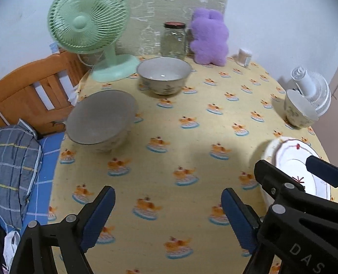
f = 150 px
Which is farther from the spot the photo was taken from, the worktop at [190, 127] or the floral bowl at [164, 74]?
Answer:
Of the worktop at [190, 127] and the floral bowl at [164, 74], the camera is farther from the floral bowl.
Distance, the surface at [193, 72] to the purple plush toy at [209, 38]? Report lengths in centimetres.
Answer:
The distance separating the surface at [193, 72] and the purple plush toy at [209, 38] is roughly 14.1 centimetres.
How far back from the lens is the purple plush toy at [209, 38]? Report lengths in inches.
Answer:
Along the camera's viewing axis, the purple plush toy at [209, 38] is 16.1 inches out.
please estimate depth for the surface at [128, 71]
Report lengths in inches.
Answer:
Relative to the camera, the surface at [128, 71] sits at a depth of 16.6 inches.
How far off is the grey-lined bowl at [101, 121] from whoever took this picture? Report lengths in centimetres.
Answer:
The distance between the lens and the grey-lined bowl at [101, 121] is 26.2 centimetres.
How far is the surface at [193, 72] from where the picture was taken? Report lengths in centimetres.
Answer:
The range from the camera to the surface at [193, 72] is 44.0 centimetres.
